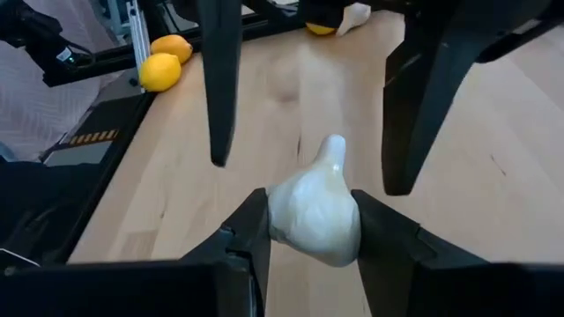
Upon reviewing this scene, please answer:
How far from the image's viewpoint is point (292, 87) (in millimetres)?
374

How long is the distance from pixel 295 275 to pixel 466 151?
17.8 cm

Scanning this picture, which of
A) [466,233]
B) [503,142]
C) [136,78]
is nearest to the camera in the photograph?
[466,233]

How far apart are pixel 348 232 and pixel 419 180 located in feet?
0.59

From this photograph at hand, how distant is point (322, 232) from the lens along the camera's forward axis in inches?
3.29

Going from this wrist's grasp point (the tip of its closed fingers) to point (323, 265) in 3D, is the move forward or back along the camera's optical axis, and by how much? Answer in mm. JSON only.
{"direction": "forward", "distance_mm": 99}

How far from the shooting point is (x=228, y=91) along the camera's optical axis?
8.6 centimetres

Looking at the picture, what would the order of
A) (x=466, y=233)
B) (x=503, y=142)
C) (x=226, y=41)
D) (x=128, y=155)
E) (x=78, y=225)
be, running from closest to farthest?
1. (x=226, y=41)
2. (x=466, y=233)
3. (x=503, y=142)
4. (x=78, y=225)
5. (x=128, y=155)

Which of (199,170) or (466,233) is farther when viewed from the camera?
(199,170)

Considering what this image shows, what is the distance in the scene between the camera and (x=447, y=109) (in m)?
0.09

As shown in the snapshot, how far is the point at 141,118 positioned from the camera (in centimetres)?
41.5

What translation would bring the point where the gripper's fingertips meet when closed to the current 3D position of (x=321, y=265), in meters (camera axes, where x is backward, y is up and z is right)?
(-0.100, -0.060, 0.018)

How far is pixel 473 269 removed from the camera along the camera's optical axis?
0.04 meters

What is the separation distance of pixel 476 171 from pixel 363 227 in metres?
0.20

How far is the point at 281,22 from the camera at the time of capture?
0.48m

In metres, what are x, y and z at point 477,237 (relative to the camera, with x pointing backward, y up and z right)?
(-0.196, -0.055, 0.135)

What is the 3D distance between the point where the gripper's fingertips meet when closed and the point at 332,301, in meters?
0.11

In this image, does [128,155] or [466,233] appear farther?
[128,155]

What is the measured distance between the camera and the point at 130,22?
1.517ft

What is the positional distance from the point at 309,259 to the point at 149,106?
350mm

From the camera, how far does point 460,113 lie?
0.908 feet

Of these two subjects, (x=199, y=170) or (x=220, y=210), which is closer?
(x=220, y=210)

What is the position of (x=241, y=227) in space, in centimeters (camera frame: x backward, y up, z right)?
(-7.5, -1.8, -1.1)

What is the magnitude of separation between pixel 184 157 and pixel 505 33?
0.30 metres

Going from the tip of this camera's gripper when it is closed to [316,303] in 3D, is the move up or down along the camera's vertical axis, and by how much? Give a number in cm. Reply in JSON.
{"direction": "down", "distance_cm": 7.9}

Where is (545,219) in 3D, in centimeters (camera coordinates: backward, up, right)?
(-19.4, -4.2, 18.0)

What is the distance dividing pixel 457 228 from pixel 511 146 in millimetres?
96
